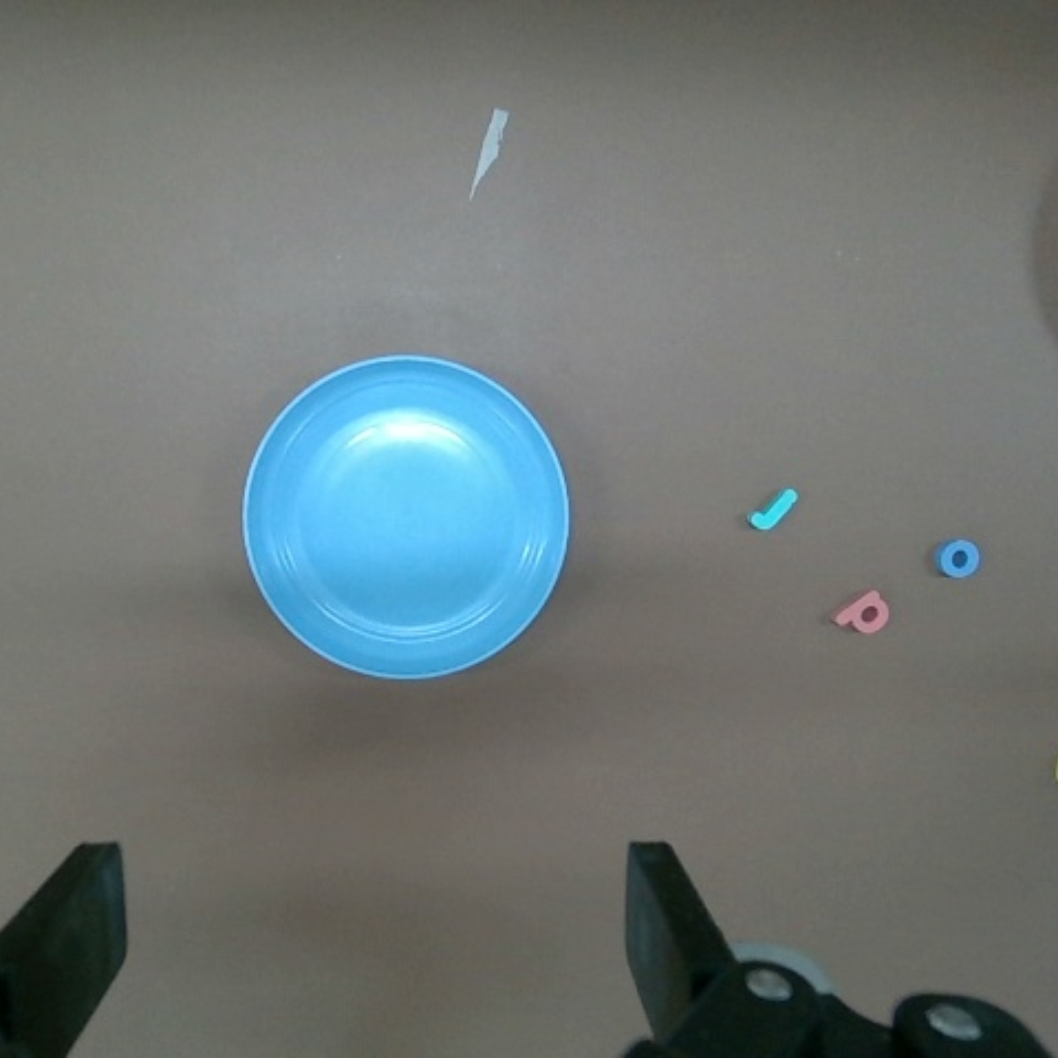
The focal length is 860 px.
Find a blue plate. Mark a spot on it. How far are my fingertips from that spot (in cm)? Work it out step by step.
Where the fingertips would meet: at (378, 861), depth ~ 16.4 cm
Blue plate: at (408, 490), depth ~ 53.5 cm
Ahead = object depth - fingertip depth = 53.5 - 16.4 = 37.1 cm
Right of the fingertips ~ -0.4 cm
Down from the fingertips ~ -9.2 cm
Distance = sqrt(ahead**2 + right**2 + down**2) = sqrt(37.1**2 + (-0.4)**2 + (-9.2)**2) = 38.2 cm
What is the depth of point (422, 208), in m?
0.518
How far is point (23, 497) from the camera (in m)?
0.540
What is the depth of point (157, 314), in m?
0.525
